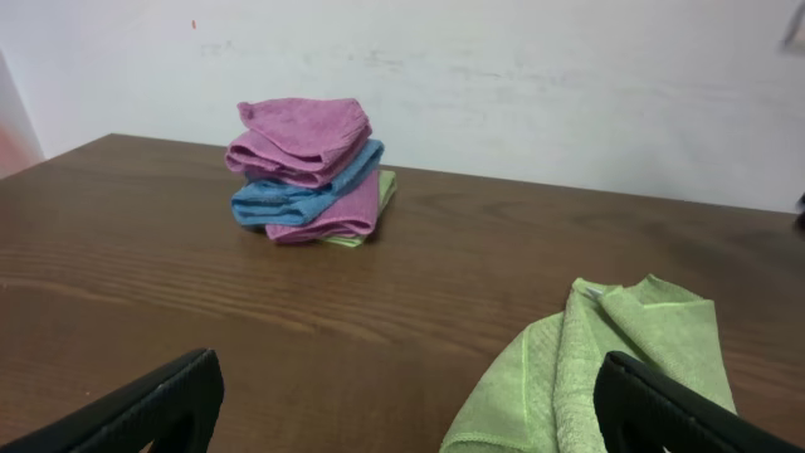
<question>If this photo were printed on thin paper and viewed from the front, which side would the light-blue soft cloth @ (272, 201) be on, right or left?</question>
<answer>left</answer>
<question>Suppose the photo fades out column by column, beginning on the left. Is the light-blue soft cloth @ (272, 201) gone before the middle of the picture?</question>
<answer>yes</answer>
